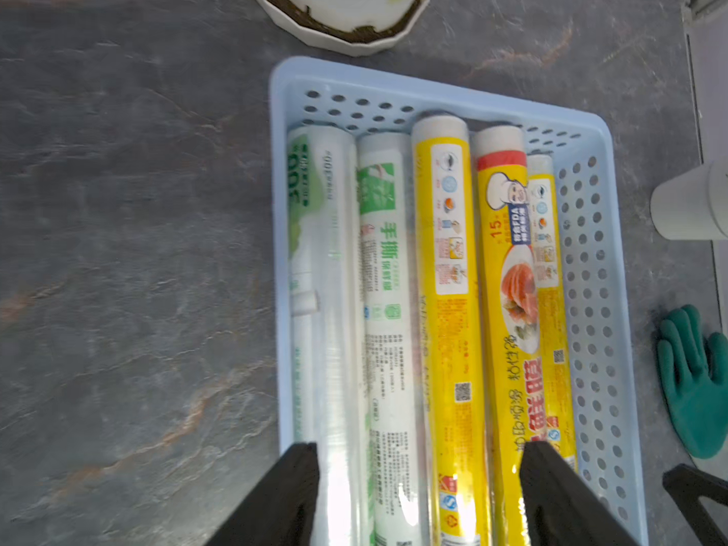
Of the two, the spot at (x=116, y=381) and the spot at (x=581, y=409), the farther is the spot at (x=581, y=409).
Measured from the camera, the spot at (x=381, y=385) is 9.1 inches away.
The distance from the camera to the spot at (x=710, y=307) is 15.3 inches.
